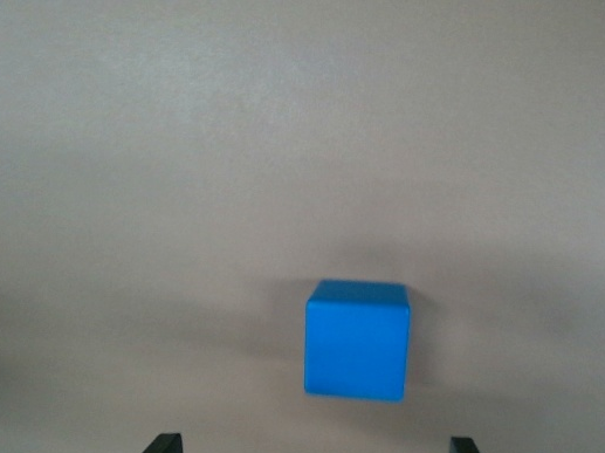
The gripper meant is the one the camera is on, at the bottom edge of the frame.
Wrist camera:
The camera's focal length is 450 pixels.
Prompt: Could you work out the full three-part move from my fingertips to the blue block (m)? Roughly is fine. Answer in a sentence.
Response: The fingertips will meet the blue block after a gripper-frame move of 0.01 metres to the right, 0.04 metres up and 0.06 metres forward.

